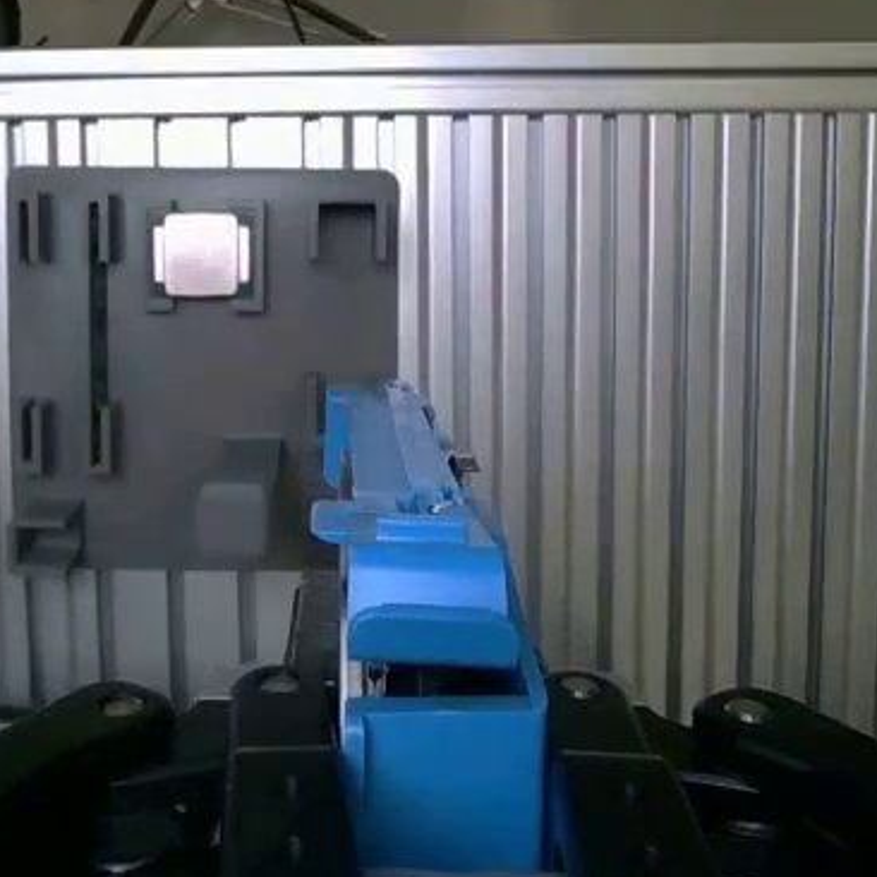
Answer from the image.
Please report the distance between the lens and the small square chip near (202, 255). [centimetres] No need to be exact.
49 centimetres
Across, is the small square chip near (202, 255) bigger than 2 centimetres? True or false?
true
